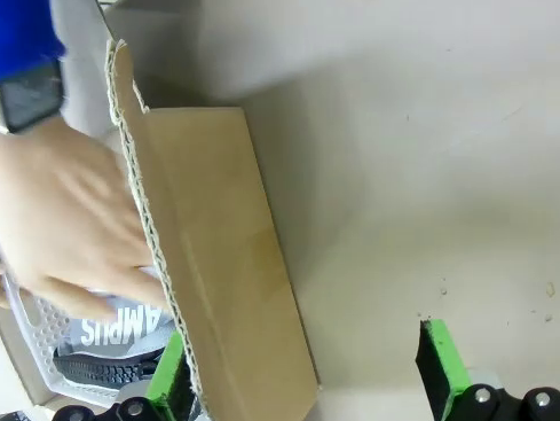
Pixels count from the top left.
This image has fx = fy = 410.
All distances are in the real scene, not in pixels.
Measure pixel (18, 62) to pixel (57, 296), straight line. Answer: Straight line: 15.2 cm.
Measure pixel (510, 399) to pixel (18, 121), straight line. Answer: Straight line: 24.2 cm.
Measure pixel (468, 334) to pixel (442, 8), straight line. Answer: Straight line: 22.2 cm.
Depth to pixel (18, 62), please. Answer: It's 17.7 cm away.
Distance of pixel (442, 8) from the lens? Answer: Roughly 22.6 cm.
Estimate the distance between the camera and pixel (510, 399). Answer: Around 9.1 cm.
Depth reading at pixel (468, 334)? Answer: It's roughly 26.6 cm from the lens.
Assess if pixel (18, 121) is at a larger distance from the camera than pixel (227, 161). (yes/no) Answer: no
